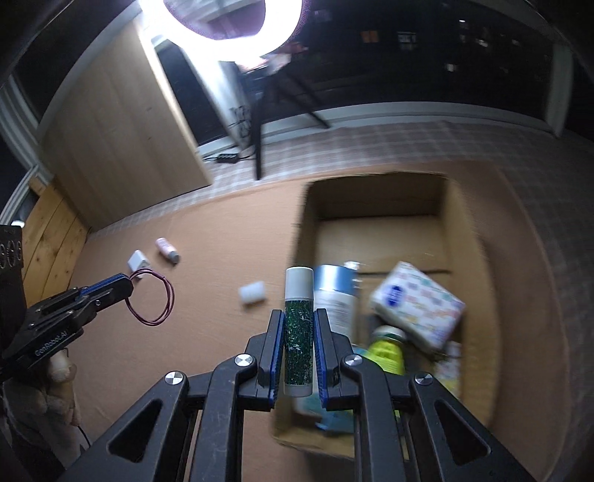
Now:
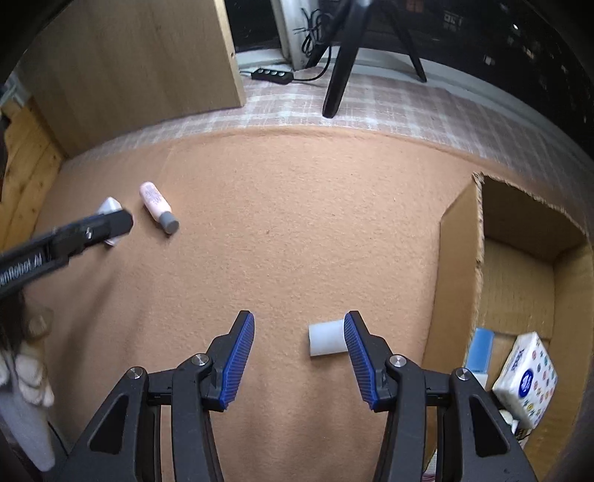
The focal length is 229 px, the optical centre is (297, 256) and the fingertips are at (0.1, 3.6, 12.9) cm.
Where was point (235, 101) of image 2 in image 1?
[205, 182]
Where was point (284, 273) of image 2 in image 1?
[235, 269]
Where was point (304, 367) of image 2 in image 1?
[244, 313]
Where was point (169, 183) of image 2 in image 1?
[173, 236]
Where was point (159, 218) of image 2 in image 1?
[168, 256]
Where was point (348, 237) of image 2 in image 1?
[265, 243]
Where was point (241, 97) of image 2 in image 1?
[208, 178]
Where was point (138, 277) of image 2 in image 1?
[158, 291]
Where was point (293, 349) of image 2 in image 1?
[238, 305]
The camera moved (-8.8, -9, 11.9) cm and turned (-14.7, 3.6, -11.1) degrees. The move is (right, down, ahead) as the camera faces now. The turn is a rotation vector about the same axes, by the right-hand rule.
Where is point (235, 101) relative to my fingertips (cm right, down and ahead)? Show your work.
Match in image 1: (205, 182)
Lens distortion: large, but it mostly cancels out here
Without the rotation = (205, 182) rotated by (14.7, -3.6, 11.1) degrees = (198, 84)
Disparity in x = 198 - 235 = -37 px
Pixels from centre = 198 - 297 = -99 px
Depth = (focal length * move right - pixels from centre * move ahead) / disparity = (229 * (-8.8) - (-99) * 11.9) / (-37) = (-2015.2 - (-1178.1)) / (-37) = -837.1 / (-37) = 22.6 cm
Right of the camera: about -7.6 cm
Down from the camera: about -19.0 cm
Offset = (right, down, depth) - fingertips = (-7.6, -19.0, 22.6) - (0.1, 3.6, 12.9) = (-7.7, -22.6, 9.7) cm
Is that point where the fingertips would close? no
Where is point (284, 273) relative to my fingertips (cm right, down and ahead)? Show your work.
Match in image 1: (235, 269)
Lens distortion: small
Without the rotation = (235, 269) rotated by (14.7, -3.6, 11.1) degrees = (222, 195)
Disparity in y = 195 - 273 = -78 px
Pixels from centre = 195 - 256 = -61 px
Depth = (focal length * move down - pixels from centre * move ahead) / disparity = (229 * (-9) - (-61) * 11.9) / (-78) = (-2061 - (-725.9)) / (-78) = -1335.1 / (-78) = 17.1 cm
Right of the camera = (x - centre x) * depth / focal length = (284 - 297) * 17.1 / 229 = -1.0 cm
Down from the camera = (y - centre y) * depth / focal length = (273 - 256) * 17.1 / 229 = 1.3 cm
Offset = (right, down, depth) - fingertips = (-1.0, 1.3, 17.1) - (0.1, 3.6, 12.9) = (-1.1, -2.3, 4.2) cm
Is that point where the fingertips would close? no
